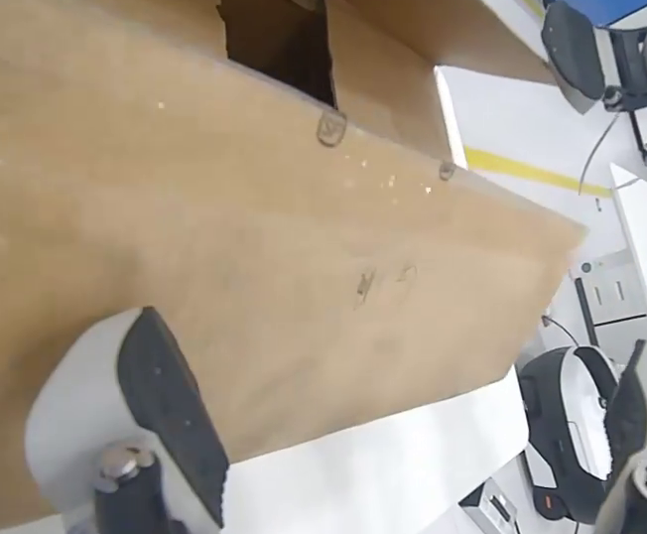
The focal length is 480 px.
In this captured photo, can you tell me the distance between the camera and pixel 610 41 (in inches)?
10.10

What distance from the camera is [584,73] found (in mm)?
246

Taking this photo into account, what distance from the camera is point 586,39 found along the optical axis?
254 millimetres

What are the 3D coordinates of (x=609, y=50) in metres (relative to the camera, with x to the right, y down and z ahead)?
(0.160, -0.124, 0.256)

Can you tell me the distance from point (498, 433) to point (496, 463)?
4.2cm

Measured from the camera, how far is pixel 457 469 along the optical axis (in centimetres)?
52.5

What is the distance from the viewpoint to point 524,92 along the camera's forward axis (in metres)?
3.002

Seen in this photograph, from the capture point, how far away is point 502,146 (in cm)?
251.8

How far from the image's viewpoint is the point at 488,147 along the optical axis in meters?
2.397

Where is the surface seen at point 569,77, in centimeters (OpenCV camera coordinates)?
(12.6, -9.9, 23.9)

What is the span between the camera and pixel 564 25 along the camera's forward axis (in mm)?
249

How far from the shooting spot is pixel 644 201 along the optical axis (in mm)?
1632

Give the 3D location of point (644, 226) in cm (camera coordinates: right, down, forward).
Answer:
(110.6, -15.0, 151.2)
